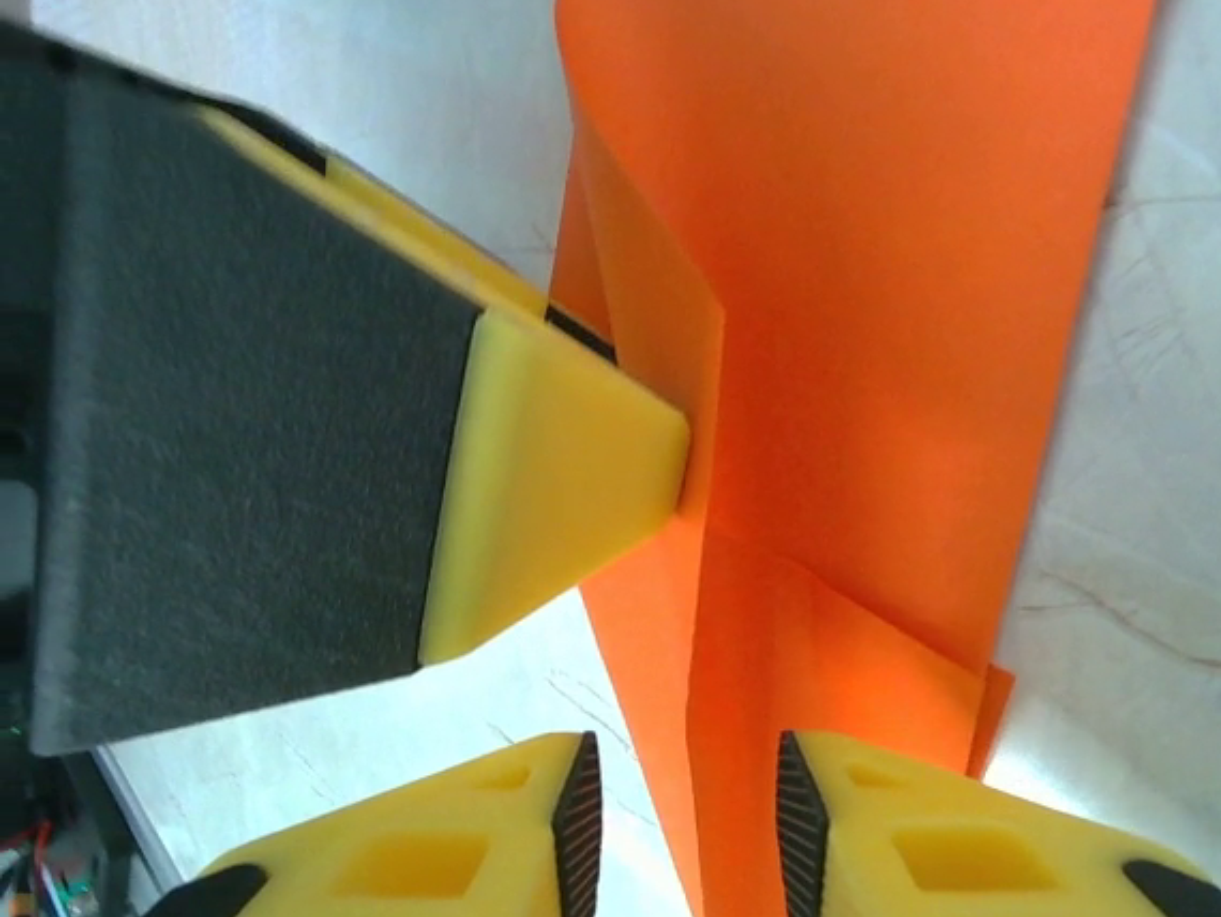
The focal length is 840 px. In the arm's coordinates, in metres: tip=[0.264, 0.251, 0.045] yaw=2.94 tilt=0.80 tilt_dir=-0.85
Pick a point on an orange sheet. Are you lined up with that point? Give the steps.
Orange sheet: pixel (845, 153)
Where the gripper would land if lowered vertically: (846, 698)
Offset right in the picture ≈ 0.002 m
Offset up in the picture ≈ 0.077 m
Picture right, in the arm's axes = (cos(yaw), sin(yaw)) = (cos(2.94), sin(2.94)) = (-0.980, 0.200)
Picture up, in the arm's axes = (-sin(yaw), cos(yaw)) = (-0.200, -0.980)
Move = offset right × picture right + offset up × picture up = 0.002 × (-0.980, 0.200) + 0.077 × (-0.200, -0.980) = (-0.017, -0.075) m
Target = tip + move = (0.264, 0.251) + (-0.017, -0.075) = (0.247, 0.176) m
Distance to move = √((-0.017)² + (-0.075)²) = 0.077 m
Lined up (within 0.02 m)? 0.077 ≥ 0.02, so no
